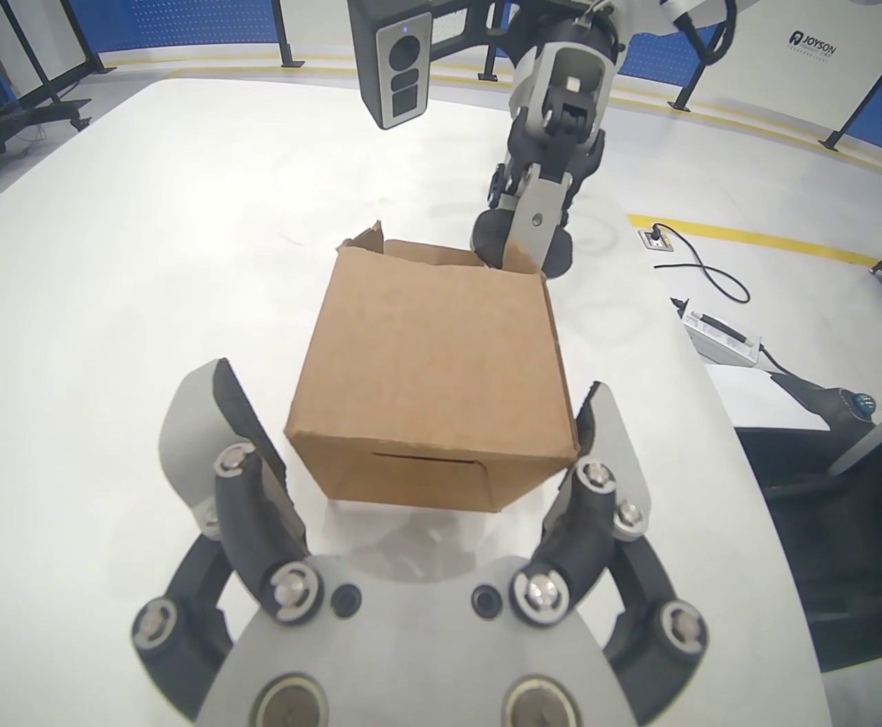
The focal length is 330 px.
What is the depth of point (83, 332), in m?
0.189
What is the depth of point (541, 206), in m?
0.161
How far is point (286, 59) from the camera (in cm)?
218.6
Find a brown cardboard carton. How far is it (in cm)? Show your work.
Position in the image: (433, 394)
Endpoints: (308, 350), (570, 407)
Span in pixels = sqrt((570 - 308)^2 + (407 - 350)^2) = 268 px
Actual span: about 8.1 cm
Depth = focal length * actual span / span in pixels = 330 * 8.1 / 268 = 10.0 cm
